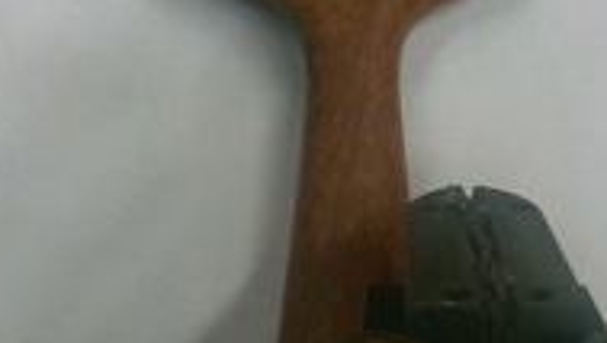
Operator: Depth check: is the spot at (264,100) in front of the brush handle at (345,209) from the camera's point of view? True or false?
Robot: false
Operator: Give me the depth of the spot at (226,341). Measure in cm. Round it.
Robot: approximately 13 cm
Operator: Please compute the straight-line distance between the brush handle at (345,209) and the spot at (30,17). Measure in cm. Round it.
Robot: approximately 8 cm
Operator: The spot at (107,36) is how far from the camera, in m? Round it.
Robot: approximately 0.15 m
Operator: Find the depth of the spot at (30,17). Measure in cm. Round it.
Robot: approximately 15 cm
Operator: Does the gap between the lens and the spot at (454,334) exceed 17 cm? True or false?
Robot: false
